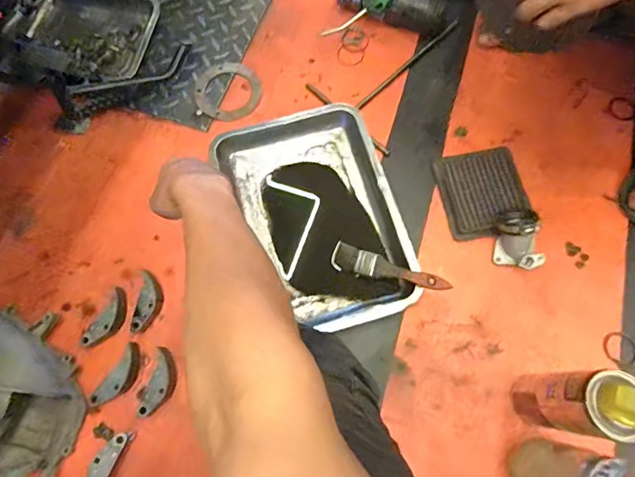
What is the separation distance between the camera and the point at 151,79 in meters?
0.786

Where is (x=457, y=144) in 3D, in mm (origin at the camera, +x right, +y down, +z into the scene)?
(242, -164, 755)

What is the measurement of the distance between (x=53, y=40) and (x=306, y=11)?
48.1 cm

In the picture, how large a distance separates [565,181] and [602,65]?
0.910ft

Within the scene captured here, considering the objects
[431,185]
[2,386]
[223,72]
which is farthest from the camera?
[223,72]

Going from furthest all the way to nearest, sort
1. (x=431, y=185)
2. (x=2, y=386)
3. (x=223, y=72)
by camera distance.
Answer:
(x=223, y=72)
(x=431, y=185)
(x=2, y=386)

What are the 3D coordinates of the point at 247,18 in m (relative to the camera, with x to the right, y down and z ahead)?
(-0.135, -0.433, 0.841)

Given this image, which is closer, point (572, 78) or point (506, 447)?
point (506, 447)

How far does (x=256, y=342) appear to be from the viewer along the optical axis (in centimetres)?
22.6

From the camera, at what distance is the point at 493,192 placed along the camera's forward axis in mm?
711

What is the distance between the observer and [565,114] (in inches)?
30.80

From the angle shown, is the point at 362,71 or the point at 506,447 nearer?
the point at 506,447

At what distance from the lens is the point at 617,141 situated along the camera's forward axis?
74.7 cm

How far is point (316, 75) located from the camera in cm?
79.9

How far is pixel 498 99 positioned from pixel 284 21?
1.421ft

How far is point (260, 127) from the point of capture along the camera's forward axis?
0.743 meters

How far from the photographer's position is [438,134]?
0.759 m

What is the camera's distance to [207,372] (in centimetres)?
24.4

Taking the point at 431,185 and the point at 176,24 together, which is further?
the point at 176,24

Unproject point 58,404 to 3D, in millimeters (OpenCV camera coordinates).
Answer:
(-343, 217, 634)

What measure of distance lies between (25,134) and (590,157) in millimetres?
952

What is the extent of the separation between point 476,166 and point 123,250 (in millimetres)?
586

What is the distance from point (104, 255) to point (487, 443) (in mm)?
614
